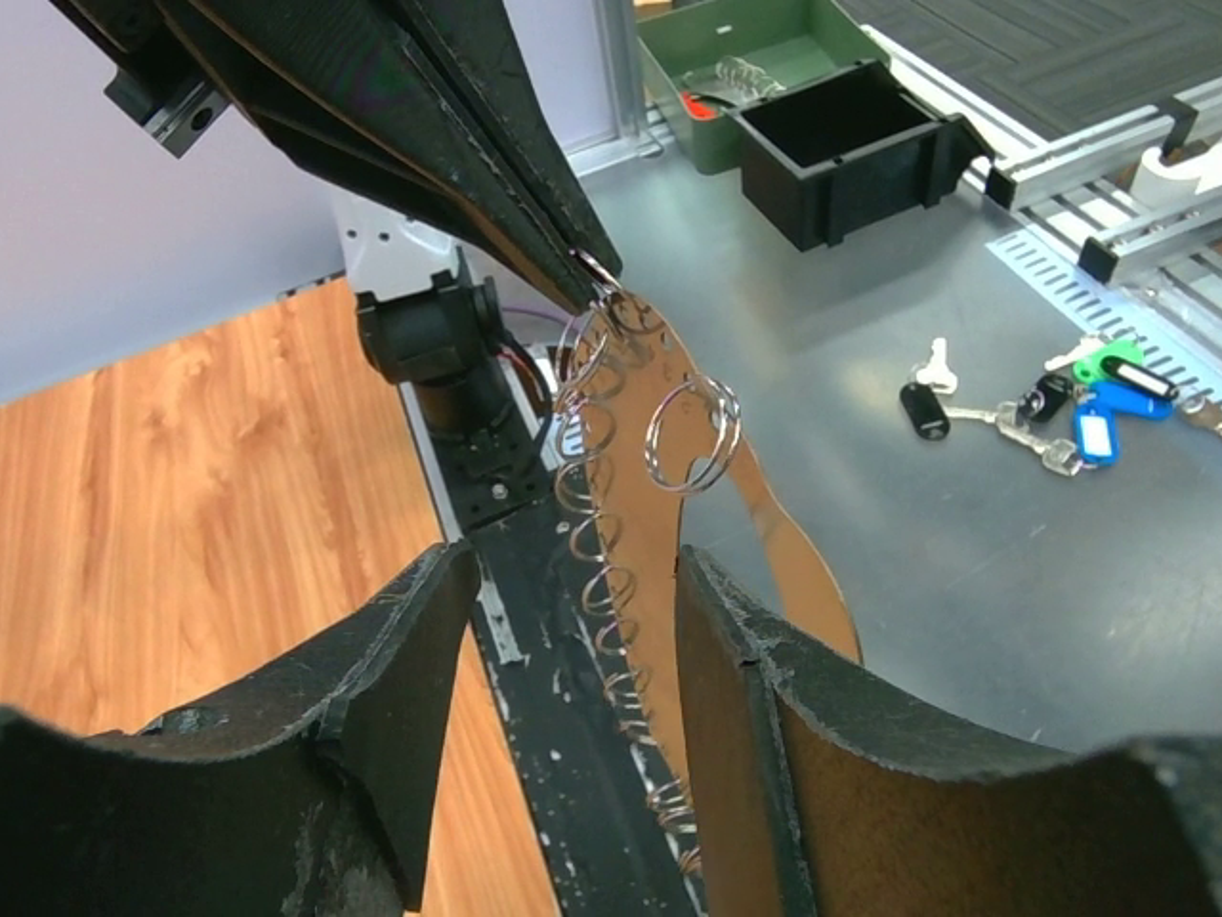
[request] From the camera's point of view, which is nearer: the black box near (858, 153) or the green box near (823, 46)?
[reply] the black box
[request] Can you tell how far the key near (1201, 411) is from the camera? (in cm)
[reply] 51.5 cm, roughly.
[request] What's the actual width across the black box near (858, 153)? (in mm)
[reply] Roughly 170 mm.
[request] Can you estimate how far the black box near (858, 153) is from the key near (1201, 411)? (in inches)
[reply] Roughly 11.3 in.
